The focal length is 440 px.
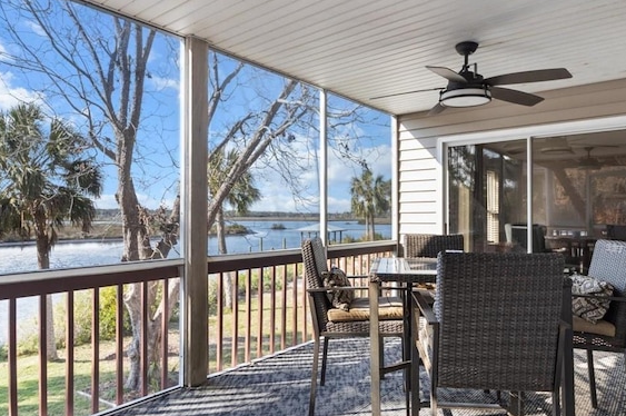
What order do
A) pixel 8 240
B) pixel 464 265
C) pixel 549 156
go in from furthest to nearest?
pixel 549 156, pixel 8 240, pixel 464 265

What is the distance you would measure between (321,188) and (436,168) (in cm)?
162

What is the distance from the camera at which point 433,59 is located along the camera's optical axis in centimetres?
366

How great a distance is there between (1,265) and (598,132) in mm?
4881

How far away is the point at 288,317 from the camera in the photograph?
435 centimetres

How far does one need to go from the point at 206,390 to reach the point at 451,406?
1.70 metres

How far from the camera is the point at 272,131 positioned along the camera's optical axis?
4503 mm

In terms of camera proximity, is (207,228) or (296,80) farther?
(296,80)

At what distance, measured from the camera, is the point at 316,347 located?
262 cm

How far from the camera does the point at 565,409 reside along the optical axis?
1.87 metres

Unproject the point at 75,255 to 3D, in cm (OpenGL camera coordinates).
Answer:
(-141, -28, -257)

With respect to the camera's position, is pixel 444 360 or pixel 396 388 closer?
pixel 444 360

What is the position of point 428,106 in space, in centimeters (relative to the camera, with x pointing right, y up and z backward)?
(133, 117, -512)

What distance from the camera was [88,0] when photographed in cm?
260

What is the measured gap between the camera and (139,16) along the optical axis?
2793 millimetres

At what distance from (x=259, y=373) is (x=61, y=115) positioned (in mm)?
2238

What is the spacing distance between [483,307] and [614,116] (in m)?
3.33

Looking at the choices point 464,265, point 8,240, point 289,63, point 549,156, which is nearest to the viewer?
point 464,265

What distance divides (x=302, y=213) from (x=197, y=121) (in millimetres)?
1634

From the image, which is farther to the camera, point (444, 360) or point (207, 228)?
point (207, 228)

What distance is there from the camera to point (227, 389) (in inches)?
118

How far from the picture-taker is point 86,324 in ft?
10.0

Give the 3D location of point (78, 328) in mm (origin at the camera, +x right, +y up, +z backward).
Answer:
(-1653, -850, -3046)
